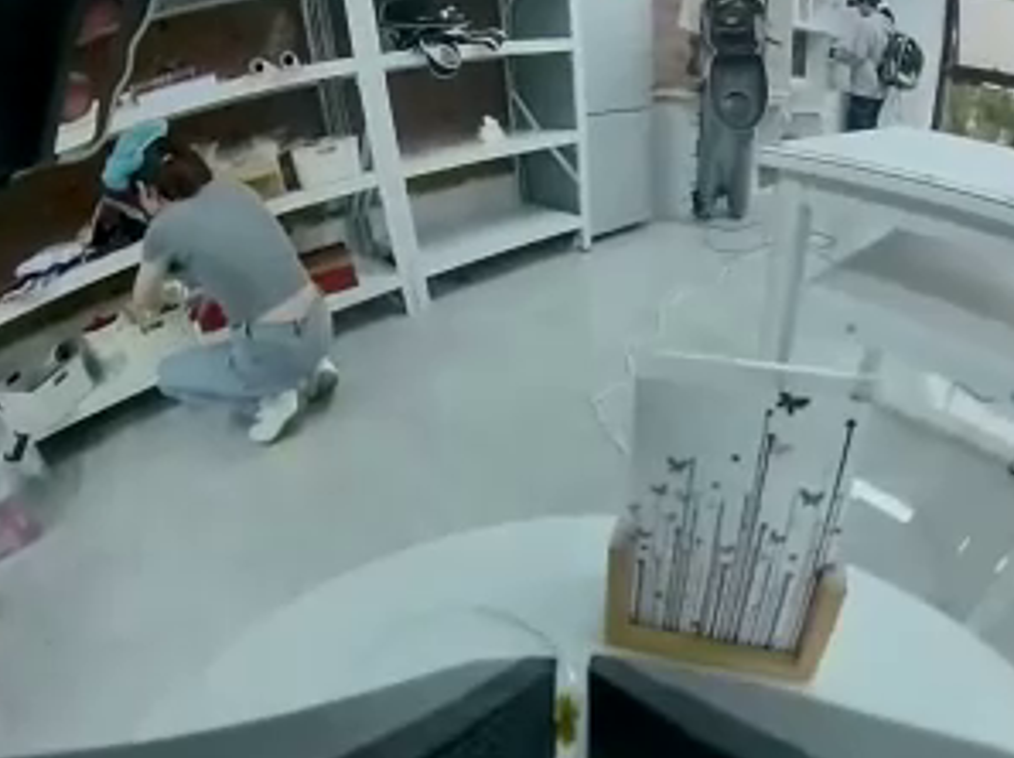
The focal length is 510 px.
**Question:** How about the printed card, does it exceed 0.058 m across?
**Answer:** Yes

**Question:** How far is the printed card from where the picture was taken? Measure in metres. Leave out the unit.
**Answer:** 0.203

